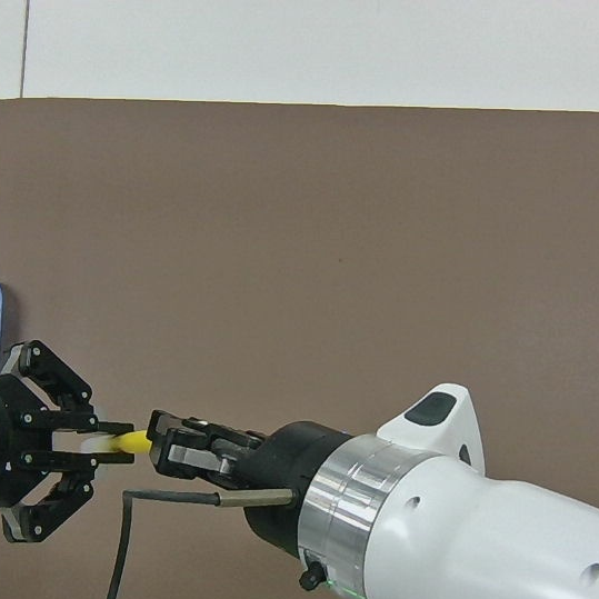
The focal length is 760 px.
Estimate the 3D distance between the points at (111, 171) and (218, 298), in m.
0.209
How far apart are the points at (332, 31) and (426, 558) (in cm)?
81.1
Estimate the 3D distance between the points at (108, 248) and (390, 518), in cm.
66.9
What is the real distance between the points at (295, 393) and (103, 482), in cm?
23.9
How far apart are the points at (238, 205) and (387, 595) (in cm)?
67.5
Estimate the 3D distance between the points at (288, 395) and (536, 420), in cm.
28.9
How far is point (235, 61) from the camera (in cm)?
93.9
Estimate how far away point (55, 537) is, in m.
0.853
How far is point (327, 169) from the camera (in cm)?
92.7
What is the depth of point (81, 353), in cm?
89.1
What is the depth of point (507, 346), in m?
0.897
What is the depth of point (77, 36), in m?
0.940
